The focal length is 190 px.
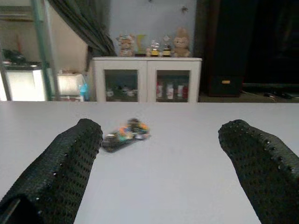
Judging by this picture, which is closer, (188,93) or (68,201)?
(68,201)

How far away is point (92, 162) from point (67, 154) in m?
0.027

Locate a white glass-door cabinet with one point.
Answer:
(146, 78)

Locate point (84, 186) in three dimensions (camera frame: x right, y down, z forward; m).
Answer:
(-0.027, 0.032, 0.079)

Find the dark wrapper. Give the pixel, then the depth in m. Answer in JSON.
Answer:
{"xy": [125, 135], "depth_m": 0.449}

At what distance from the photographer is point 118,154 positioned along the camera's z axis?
15.03 inches

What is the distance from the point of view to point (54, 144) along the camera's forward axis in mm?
72

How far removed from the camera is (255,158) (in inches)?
3.02

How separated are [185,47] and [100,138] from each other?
1.365 meters

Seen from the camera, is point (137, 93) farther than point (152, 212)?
Yes

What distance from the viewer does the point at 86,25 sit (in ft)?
4.316

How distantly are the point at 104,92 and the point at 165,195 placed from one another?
39.82 inches

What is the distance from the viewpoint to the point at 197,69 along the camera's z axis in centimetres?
117.4

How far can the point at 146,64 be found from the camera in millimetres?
1173

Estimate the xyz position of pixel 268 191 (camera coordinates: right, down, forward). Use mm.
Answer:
(44, 30, 69)

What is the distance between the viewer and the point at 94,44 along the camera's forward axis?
1355mm

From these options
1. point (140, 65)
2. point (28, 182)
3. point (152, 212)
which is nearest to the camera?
point (28, 182)

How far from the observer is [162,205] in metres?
0.256
